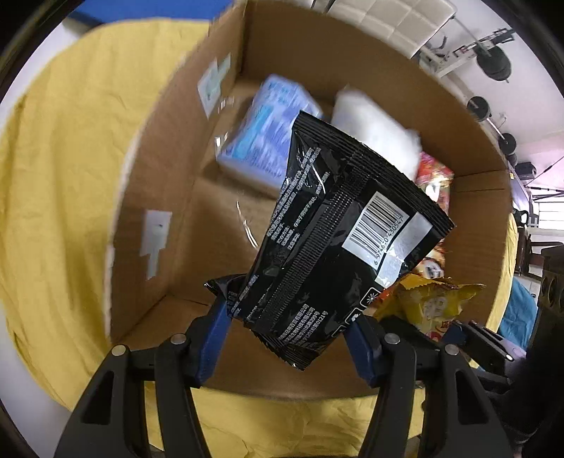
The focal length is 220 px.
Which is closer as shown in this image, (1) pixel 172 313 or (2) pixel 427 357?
(2) pixel 427 357

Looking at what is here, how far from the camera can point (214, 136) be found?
0.19 m

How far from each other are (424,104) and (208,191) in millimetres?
230

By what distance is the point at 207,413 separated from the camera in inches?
7.14

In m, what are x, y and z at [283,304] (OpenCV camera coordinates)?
(0.000, 0.030, 0.095)

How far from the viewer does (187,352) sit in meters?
0.07

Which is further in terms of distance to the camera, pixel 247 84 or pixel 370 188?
pixel 247 84

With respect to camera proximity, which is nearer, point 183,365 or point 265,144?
point 183,365

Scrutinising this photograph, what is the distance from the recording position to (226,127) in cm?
19.0

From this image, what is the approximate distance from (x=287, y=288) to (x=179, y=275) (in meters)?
0.14

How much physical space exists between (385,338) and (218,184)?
180mm

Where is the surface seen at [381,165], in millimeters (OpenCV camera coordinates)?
(36, -27, 70)

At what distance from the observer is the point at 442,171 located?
0.716 feet

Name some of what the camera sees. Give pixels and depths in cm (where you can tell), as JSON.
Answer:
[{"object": "yellow bag", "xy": [427, 302]}, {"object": "yellow cloth", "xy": [59, 158]}, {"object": "black snack bag", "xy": [338, 232], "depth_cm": 8.0}, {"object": "open cardboard box", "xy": [152, 183]}]

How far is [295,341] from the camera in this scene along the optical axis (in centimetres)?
10.1

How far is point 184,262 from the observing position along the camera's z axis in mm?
189

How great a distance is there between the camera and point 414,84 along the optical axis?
129mm

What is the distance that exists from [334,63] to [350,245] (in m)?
0.17
